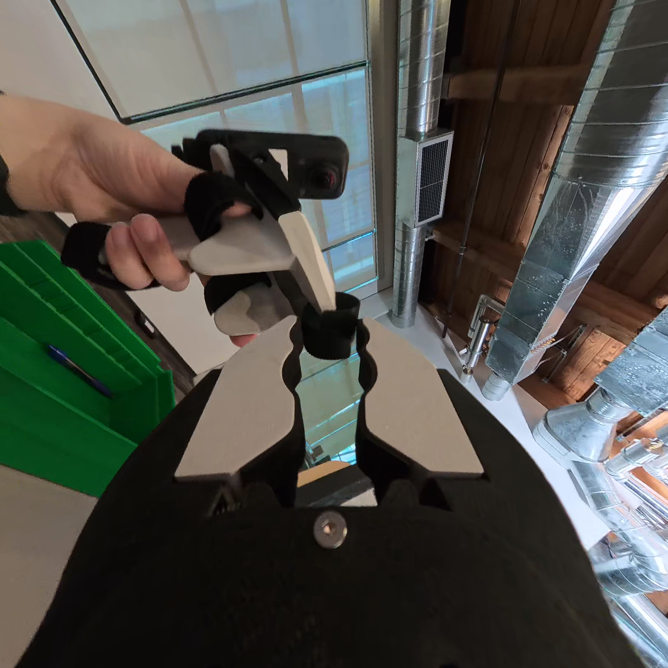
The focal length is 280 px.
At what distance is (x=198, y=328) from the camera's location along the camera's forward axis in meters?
3.160

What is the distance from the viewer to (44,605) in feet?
0.884

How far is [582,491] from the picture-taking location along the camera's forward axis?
2253 millimetres

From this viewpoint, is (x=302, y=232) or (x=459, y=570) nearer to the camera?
(x=459, y=570)

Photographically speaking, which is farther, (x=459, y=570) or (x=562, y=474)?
(x=562, y=474)

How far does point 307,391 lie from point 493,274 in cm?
338.7

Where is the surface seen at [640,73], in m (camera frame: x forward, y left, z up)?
(1.088, -1.189, 1.011)

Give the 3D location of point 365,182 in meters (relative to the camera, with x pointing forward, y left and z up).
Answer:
(3.095, -0.344, 1.677)

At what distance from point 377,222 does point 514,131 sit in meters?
1.494

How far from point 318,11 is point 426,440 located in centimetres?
317.1

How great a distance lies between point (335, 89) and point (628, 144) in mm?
2205

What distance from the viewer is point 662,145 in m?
1.160

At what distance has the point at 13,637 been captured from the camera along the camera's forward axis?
0.238 meters

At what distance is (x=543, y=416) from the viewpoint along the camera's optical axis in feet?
8.079

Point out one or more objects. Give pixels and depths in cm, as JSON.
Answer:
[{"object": "small black cylinder", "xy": [331, 331], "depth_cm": 13.2}, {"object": "green bin", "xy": [54, 361], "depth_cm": 41.4}, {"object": "blue pen", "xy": [81, 370], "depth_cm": 43.7}]

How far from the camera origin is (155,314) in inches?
111.60

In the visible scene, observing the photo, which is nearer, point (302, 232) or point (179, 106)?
point (302, 232)

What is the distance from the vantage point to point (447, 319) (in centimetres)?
329.8
